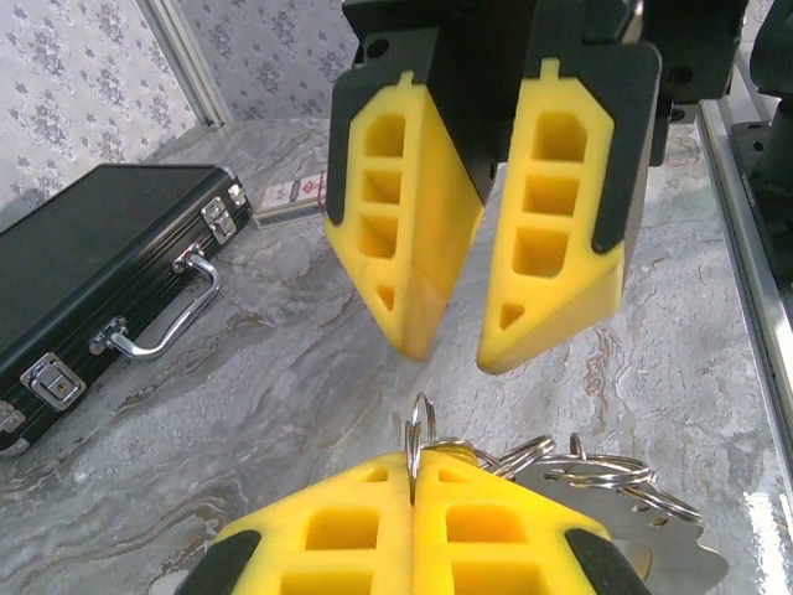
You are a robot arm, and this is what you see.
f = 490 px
To bring the tool in line with the black case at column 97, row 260, nudge it left.
